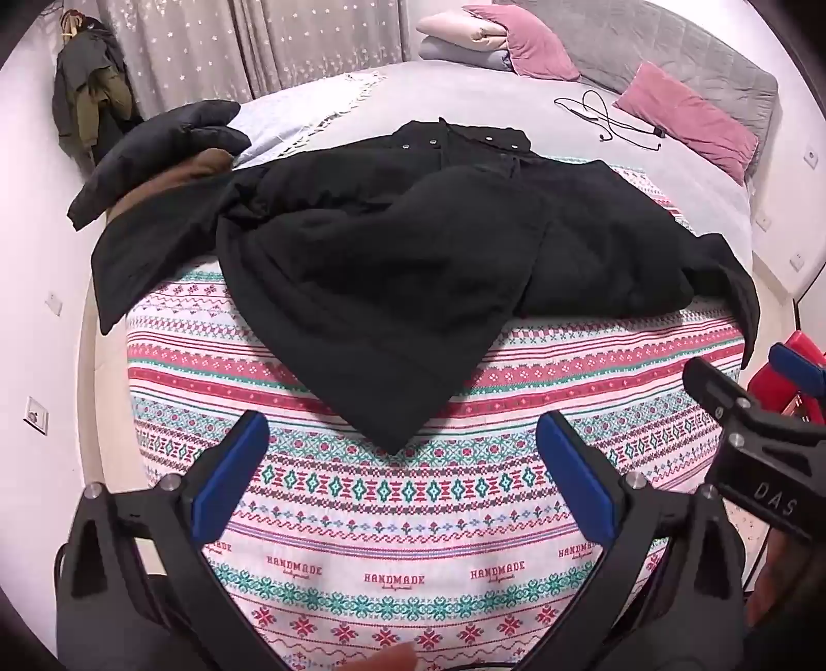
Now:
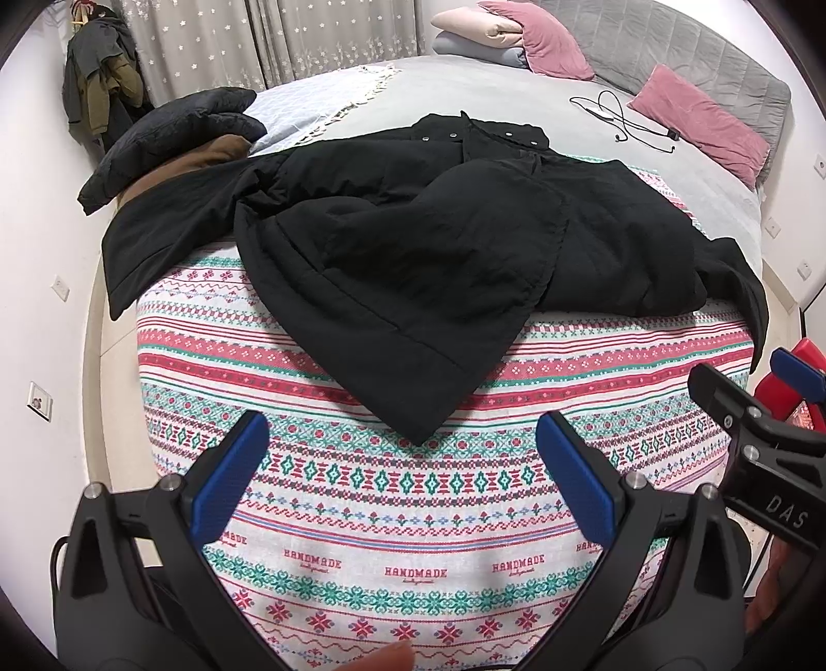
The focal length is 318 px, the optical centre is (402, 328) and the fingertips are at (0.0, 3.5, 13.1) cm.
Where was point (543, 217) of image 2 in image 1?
[522, 221]
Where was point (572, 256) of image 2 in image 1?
[554, 258]
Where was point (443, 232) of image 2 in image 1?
[419, 240]
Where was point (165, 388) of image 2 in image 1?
[153, 401]
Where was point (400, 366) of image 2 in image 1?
[375, 377]
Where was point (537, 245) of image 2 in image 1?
[516, 249]
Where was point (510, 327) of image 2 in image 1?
[489, 334]
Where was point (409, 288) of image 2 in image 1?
[384, 299]
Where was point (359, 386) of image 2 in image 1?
[335, 398]
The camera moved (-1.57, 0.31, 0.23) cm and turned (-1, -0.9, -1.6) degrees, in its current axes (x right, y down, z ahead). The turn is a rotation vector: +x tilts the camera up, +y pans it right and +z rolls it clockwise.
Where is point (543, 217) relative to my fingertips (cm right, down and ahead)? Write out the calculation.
Same point in image 1: (522, 221)
Lens distortion: too large to triangulate
Depth by eye ≈ 29.0 cm
Right of the camera ≈ 14.5 cm
Down from the camera ≈ -11.3 cm
From the fingertips = (right, down, depth) - fingertips = (14.5, -11.3, 29.0) - (0.0, 3.5, 13.1) = (14.5, -14.8, 15.9) cm
Between the fingers? no
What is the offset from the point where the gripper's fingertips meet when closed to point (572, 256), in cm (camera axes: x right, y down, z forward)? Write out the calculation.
Same point in image 1: (554, 258)
Lens distortion: too large to triangulate
Depth by eye ≈ 27.1 cm
Right of the camera ≈ 16.5 cm
Down from the camera ≈ -6.9 cm
From the fingertips = (right, down, depth) - fingertips = (16.5, -6.9, 27.1) - (0.0, 3.5, 13.1) = (16.5, -10.4, 14.0) cm
Between the fingers? no
